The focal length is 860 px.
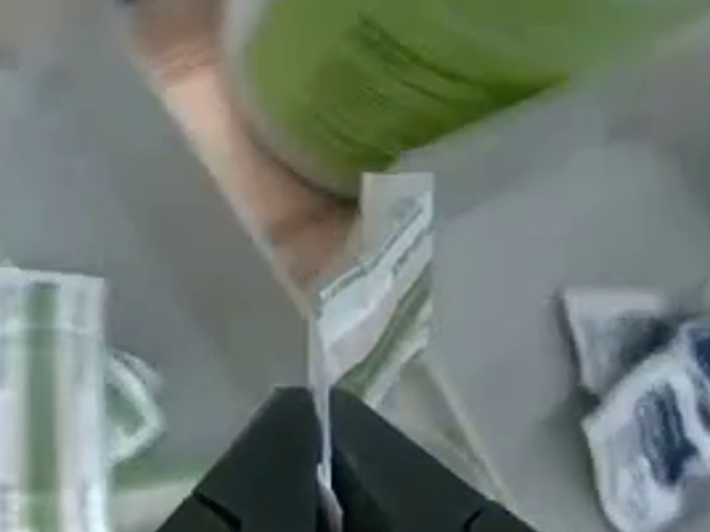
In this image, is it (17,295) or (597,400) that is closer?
(17,295)

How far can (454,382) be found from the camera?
0.277m

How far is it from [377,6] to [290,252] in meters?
0.090

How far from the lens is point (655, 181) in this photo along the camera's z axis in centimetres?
33.8

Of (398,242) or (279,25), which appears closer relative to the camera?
(398,242)

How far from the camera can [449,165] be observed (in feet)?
0.724

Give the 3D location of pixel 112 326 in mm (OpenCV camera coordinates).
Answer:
(-70, 17, 239)

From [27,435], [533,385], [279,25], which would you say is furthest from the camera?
[533,385]

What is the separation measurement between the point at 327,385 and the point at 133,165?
0.467ft

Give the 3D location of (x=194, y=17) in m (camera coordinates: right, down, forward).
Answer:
(-0.055, -0.084, 0.288)

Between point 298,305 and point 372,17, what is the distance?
0.072 meters

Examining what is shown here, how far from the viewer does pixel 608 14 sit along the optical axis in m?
0.199

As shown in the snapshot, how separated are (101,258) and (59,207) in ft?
0.064

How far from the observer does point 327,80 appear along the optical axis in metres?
0.237

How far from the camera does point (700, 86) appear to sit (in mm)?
311

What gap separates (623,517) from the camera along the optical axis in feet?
0.918

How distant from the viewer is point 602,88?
9.61 inches

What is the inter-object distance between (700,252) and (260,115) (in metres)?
0.174

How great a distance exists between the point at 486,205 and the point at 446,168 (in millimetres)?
85

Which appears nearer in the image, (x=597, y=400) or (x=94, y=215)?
(x=94, y=215)

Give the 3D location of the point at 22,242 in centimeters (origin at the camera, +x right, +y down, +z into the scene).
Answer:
(-9.6, -0.7, 23.6)

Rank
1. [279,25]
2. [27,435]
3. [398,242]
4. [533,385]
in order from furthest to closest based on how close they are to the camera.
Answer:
[533,385] > [279,25] > [27,435] > [398,242]

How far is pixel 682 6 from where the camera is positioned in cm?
20.7
